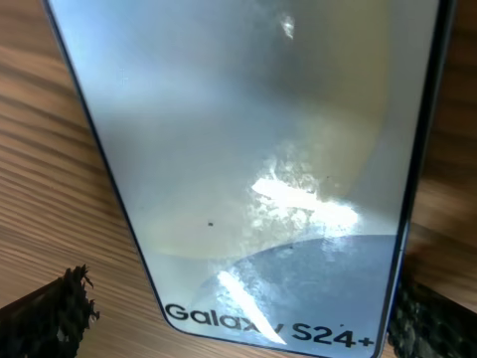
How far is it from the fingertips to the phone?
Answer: about 5.6 cm
